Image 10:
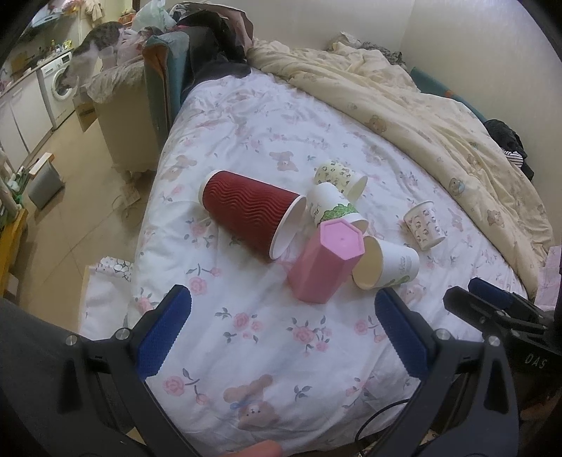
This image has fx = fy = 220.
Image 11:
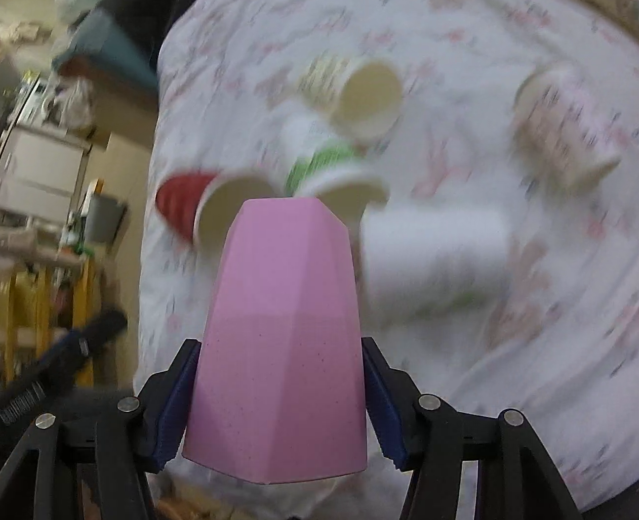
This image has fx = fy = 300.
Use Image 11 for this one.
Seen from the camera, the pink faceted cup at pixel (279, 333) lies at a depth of nine centimetres.
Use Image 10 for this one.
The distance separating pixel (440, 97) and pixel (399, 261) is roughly one hundred one centimetres.
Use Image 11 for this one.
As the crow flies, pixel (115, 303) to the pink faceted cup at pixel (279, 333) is one hundred fifty-four centimetres.
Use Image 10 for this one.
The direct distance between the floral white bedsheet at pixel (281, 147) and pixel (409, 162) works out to thirty-five centimetres.
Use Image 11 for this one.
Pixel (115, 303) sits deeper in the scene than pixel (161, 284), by ninety-five centimetres.
